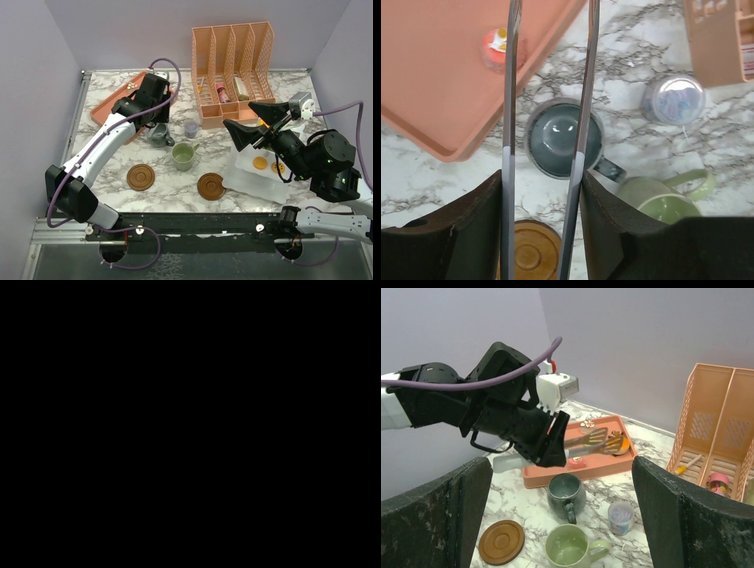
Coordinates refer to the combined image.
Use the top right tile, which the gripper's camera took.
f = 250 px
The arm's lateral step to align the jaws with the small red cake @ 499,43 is 55 mm left.
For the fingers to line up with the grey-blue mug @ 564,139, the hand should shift 20 mm right.
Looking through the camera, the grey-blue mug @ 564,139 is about 340 mm away.
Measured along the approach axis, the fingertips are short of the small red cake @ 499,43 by 190 mm.
